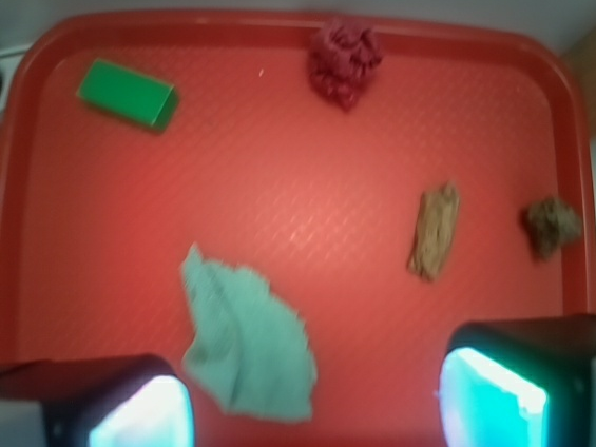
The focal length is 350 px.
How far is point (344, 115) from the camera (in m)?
0.24
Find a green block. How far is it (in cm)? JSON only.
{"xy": [128, 95], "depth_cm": 22.1}
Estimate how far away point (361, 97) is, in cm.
24.2
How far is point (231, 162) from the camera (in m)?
0.23
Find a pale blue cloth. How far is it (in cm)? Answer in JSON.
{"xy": [248, 338], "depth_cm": 21.0}
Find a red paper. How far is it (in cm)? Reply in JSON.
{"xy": [344, 61], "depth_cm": 20.6}
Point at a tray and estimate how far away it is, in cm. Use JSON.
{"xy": [315, 205], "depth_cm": 23.3}
